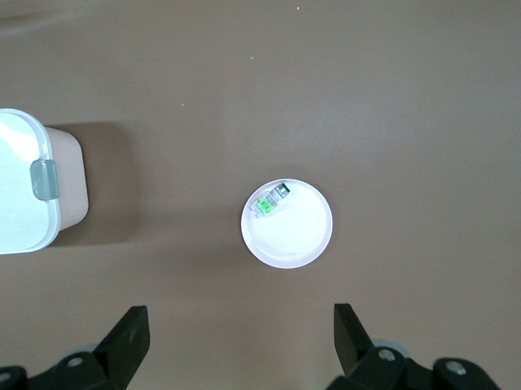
[request] How wide is the white plate at pixel (301, 243) from the gripper's point of view in metres? Answer in a sentence.
[reply] I'd put it at 0.185 m.
[request] Along the viewing direction, how far away is the white plate at pixel (301, 243) in metres? Answer in a sentence.
[reply] It's roughly 0.652 m from the lens.
